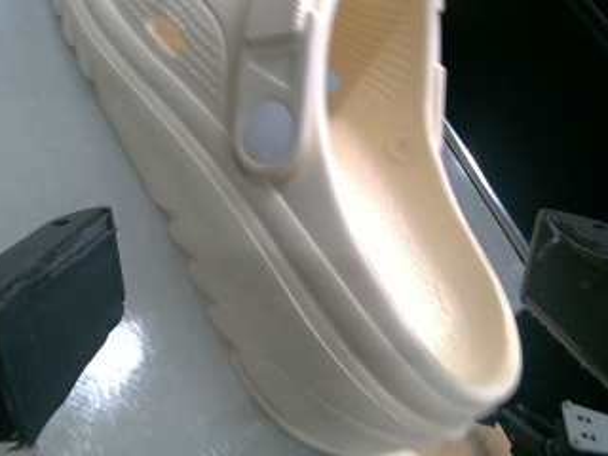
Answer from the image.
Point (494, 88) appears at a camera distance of 74 cm.
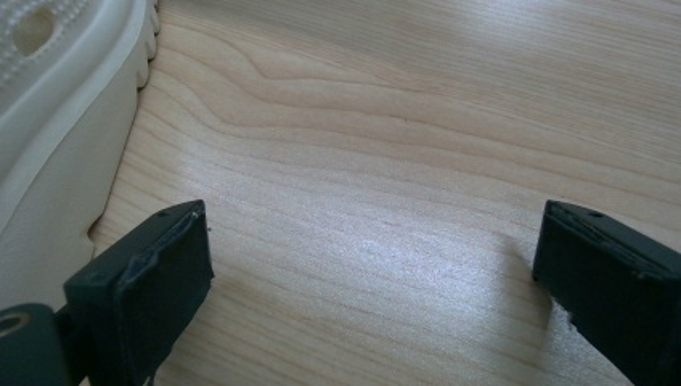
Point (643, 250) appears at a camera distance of 6 cm.
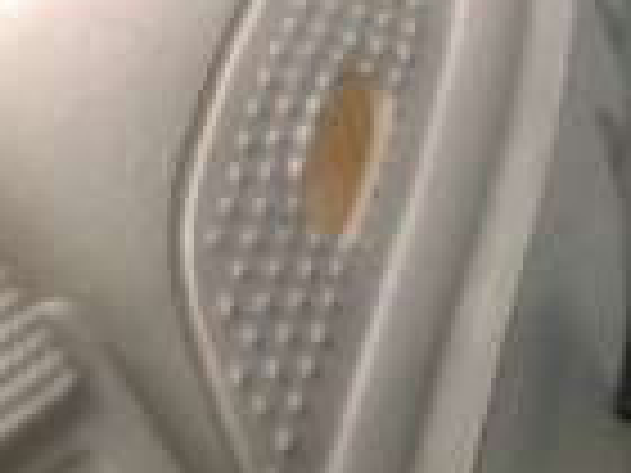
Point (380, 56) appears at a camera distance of 9 cm.
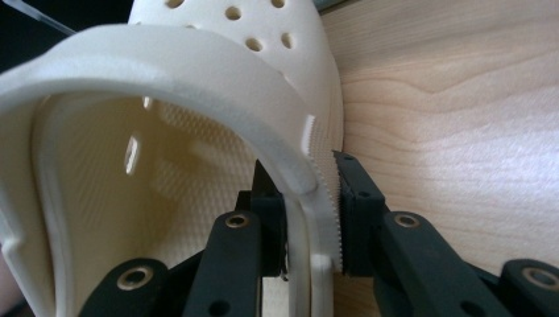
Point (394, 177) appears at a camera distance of 14 cm.
